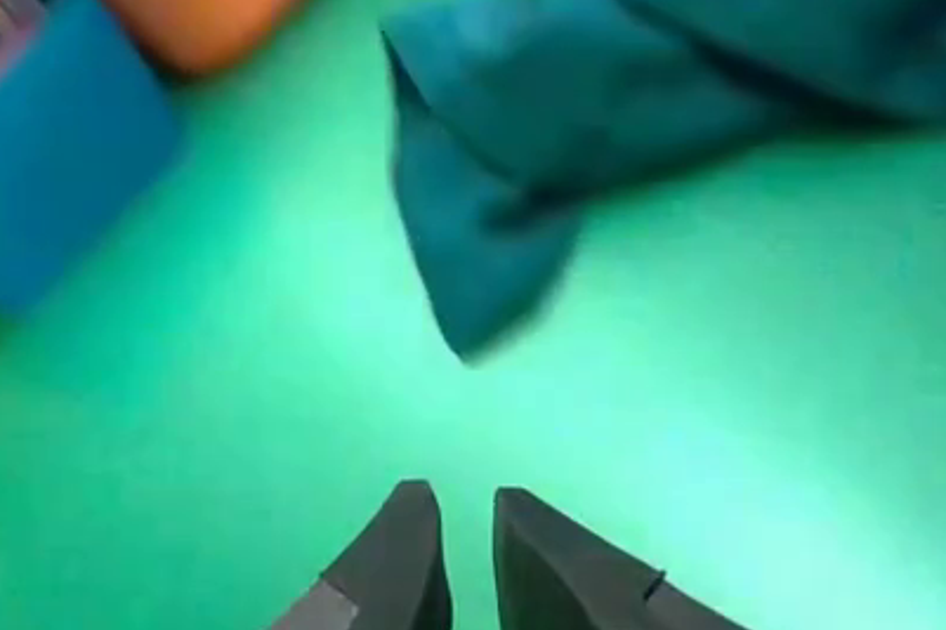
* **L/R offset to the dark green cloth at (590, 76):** right 0.034 metres
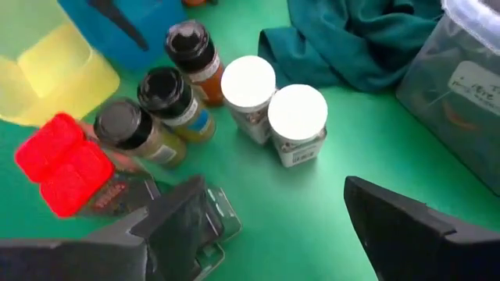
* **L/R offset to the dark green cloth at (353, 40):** right 0.102 metres
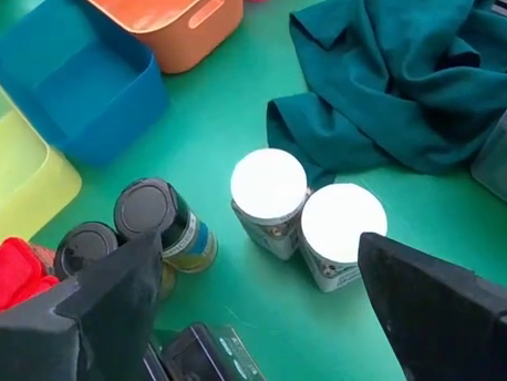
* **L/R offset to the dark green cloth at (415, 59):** right 0.136 metres
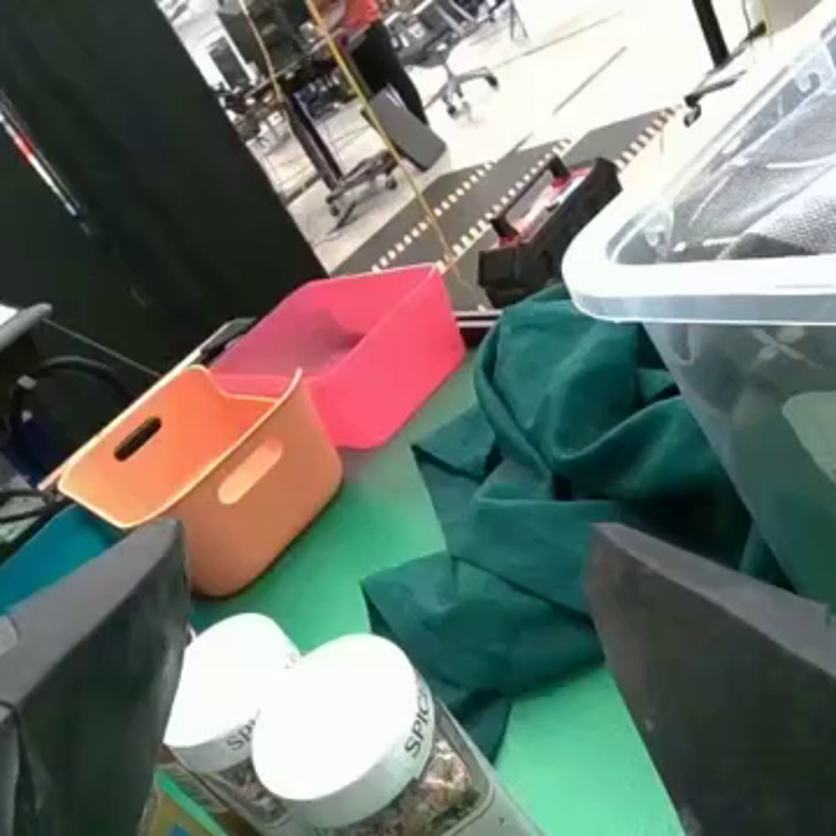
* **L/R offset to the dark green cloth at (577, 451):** right 0.089 metres
